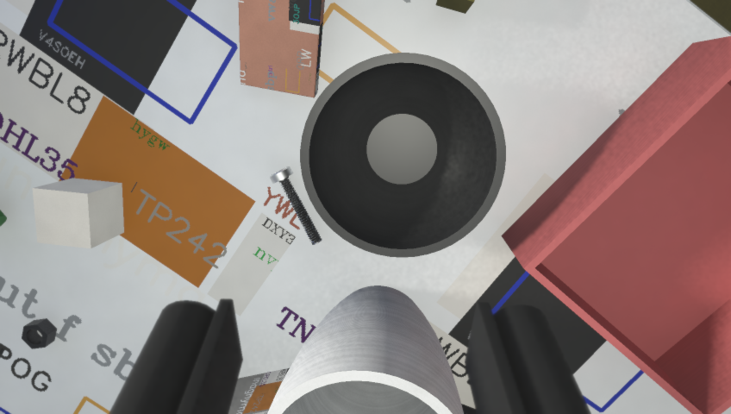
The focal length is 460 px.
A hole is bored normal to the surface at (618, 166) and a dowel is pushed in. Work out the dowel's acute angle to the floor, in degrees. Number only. 0
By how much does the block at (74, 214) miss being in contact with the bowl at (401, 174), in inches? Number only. 5.6
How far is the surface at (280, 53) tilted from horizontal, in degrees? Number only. 21
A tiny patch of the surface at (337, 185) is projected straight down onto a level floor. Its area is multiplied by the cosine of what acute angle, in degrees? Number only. 61
